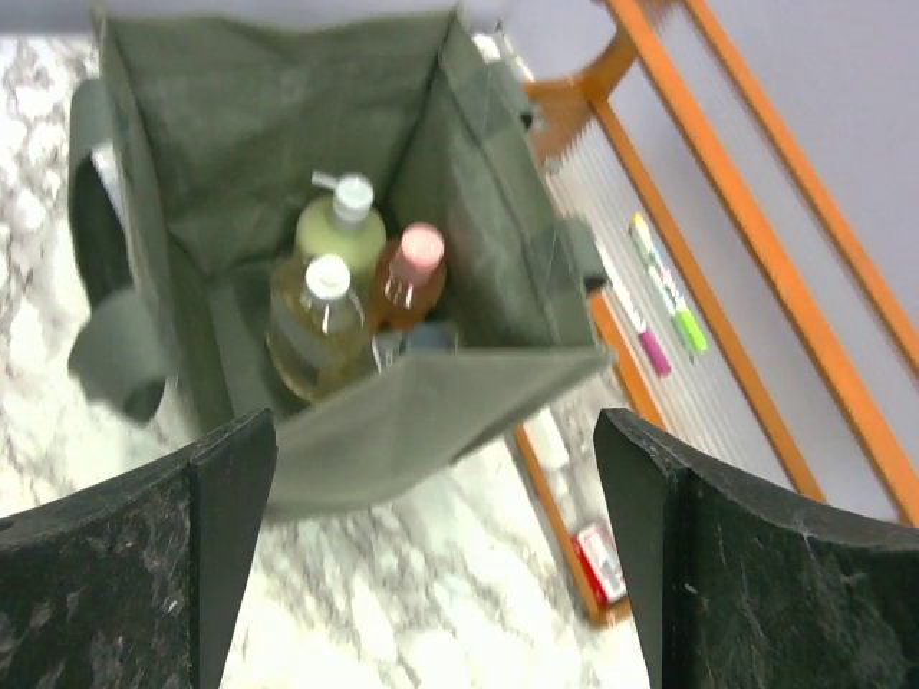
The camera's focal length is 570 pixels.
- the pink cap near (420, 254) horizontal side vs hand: Left
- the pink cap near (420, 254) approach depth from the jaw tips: 21.7 centimetres
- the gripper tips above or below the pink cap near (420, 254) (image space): Below
